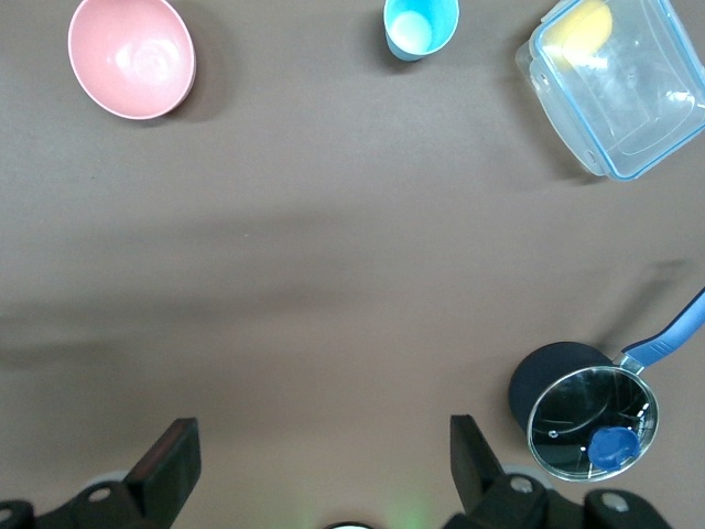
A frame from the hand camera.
How far is pixel [596, 316] from where the picture was taken? (in inches) Roughly is fine. Spell it out. twenty-four inches
I want the one farther from the camera, pixel [130, 481] or pixel [288, 24]. pixel [288, 24]
Depth estimate for pixel [216, 127], please. (in inches) Roughly is fine. Spell it out. twenty-one inches
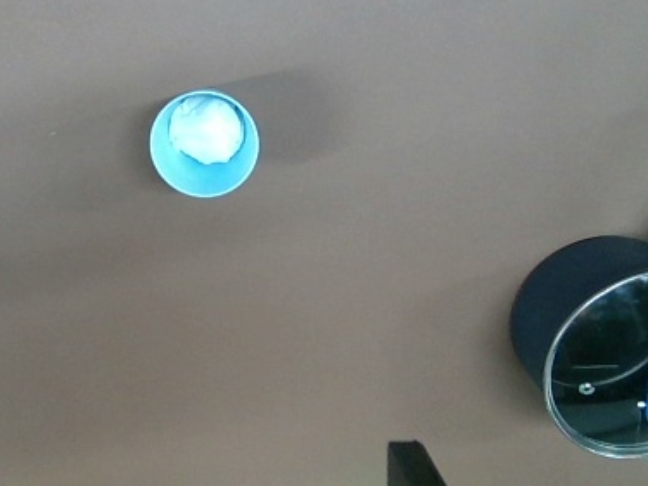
How far is pixel [292, 436] from where the picture was taken? (in inches) Roughly is fine. Spell it out. twenty-six inches
I want the one farther from the camera, pixel [346, 443] or pixel [268, 44]. pixel [346, 443]
Depth estimate for pixel [477, 33], please. (in inches) Roughly is fine. Spell it out. twenty-one inches
